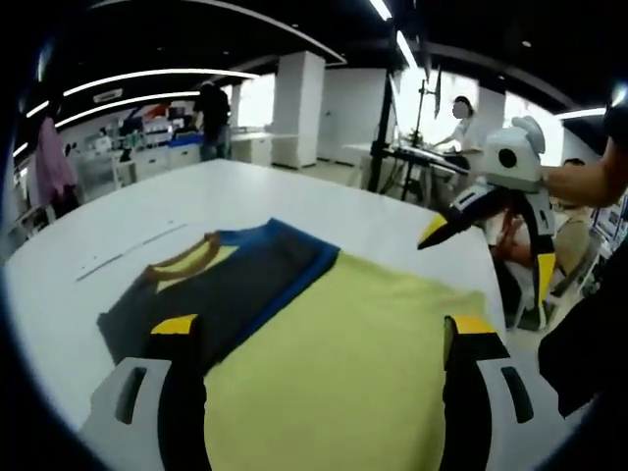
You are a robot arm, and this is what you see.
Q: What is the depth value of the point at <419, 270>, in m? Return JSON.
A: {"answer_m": 0.291}
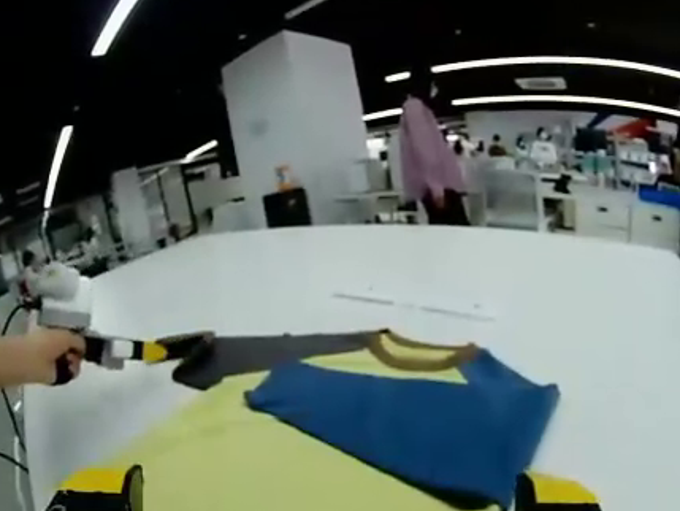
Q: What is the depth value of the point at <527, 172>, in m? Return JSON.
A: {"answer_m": 1.919}
